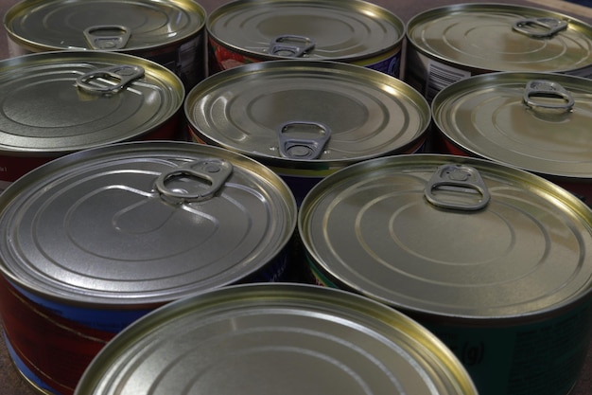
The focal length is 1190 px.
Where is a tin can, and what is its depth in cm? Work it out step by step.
Pixel: (307, 116)
Opposite edges: (184, 109), (428, 120)
Size in the image = √((428 - 184)² + (120 - 109)²) = 244 px
True size ≈ 8.3 cm
Depth = focal length × true size / size in the image = 1190 × 8.3 / 244 = 40.5 cm
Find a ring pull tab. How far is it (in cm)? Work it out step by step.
Pixel: (193, 181)
Opposite edges: (158, 191), (232, 169)
Size in the image = √((232 - 158)² + (191 - 169)²) = 77 px
True size ≈ 2.3 cm
Depth = focal length × true size / size in the image = 1190 × 2.3 / 77 = 35.5 cm
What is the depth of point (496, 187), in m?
0.366
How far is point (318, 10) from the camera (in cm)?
50.8
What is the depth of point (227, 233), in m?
0.341
